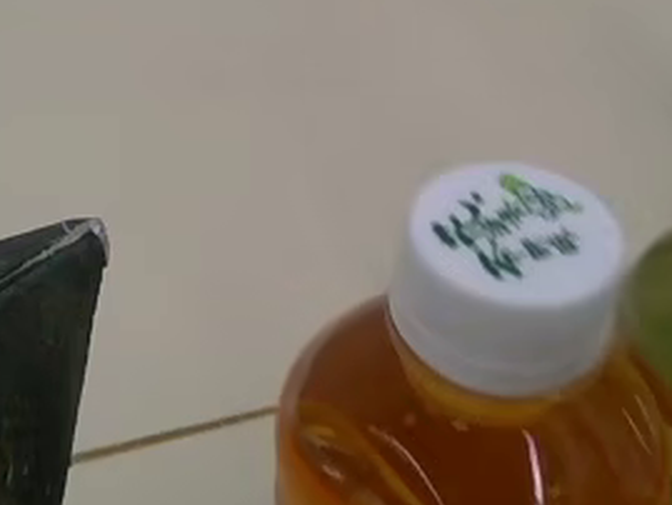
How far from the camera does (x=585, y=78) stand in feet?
1.40

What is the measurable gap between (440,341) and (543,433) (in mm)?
23

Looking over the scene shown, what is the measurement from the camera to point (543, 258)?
123 millimetres

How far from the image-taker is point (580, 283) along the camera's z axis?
4.74 inches

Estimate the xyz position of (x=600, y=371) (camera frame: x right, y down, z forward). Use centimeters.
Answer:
(4.0, 1.8, 14.8)

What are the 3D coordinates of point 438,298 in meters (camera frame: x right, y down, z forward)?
(0.013, 0.006, 0.123)

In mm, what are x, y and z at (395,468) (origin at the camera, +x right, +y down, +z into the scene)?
(9, 30, 138)

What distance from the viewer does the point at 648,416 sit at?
151 millimetres

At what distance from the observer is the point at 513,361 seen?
12.4cm

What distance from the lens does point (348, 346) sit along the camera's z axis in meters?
0.15

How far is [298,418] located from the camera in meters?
0.15

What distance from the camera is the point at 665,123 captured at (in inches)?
15.93

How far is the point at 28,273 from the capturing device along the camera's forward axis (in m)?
0.08
